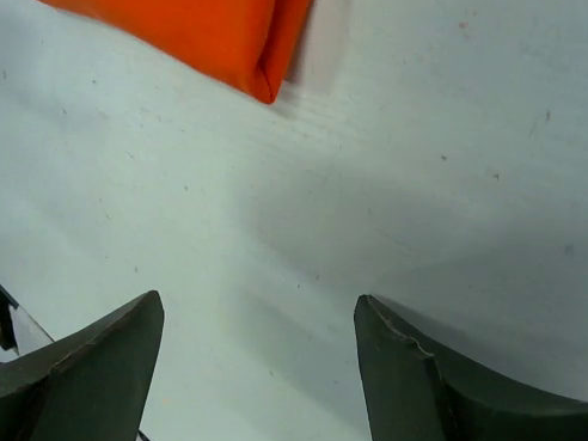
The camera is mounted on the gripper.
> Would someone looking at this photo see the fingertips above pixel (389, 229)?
No.
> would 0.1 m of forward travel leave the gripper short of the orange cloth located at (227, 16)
No.
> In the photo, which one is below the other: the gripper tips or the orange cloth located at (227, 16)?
The gripper tips.
